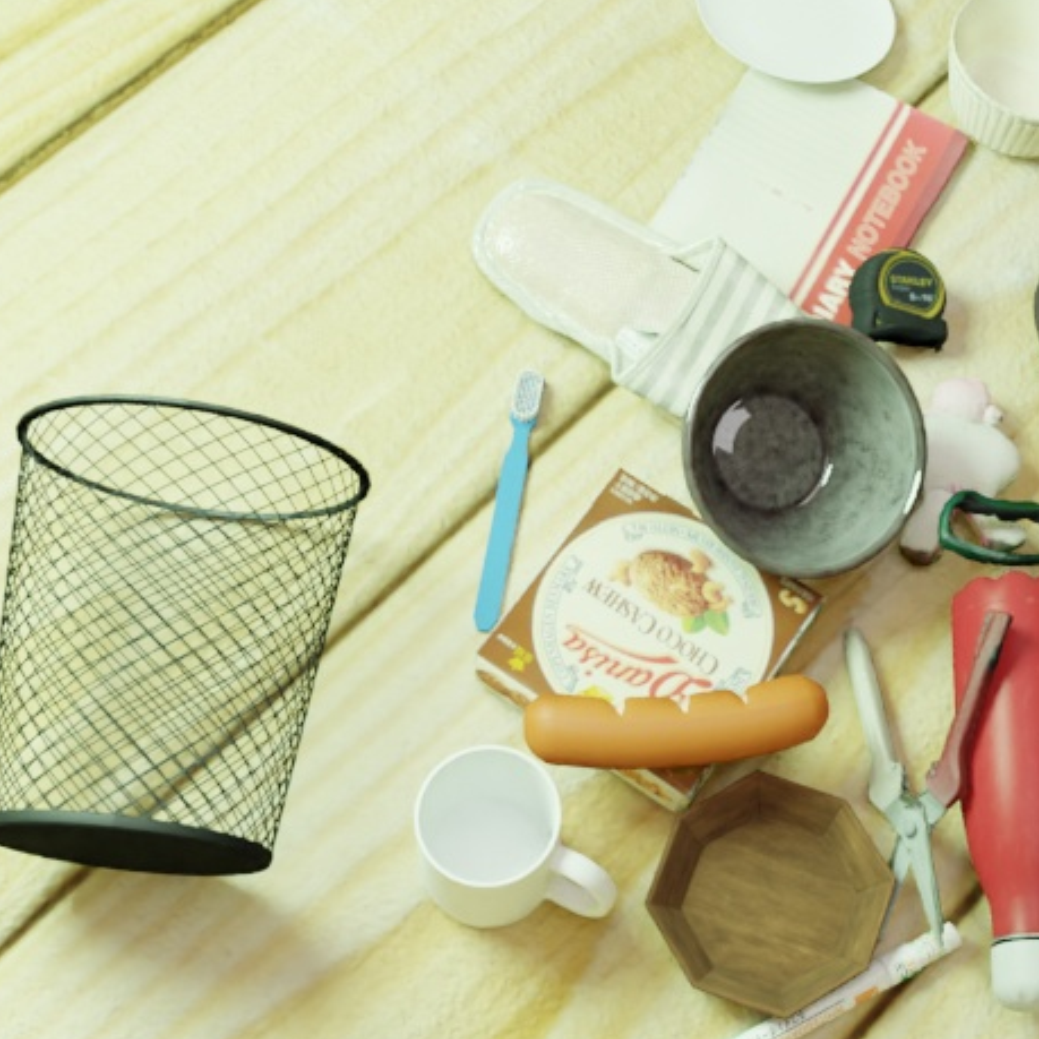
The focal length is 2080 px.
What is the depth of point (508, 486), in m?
1.207
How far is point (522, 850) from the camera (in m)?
1.050
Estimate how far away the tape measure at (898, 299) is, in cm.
128.4
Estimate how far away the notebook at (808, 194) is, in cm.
132.7
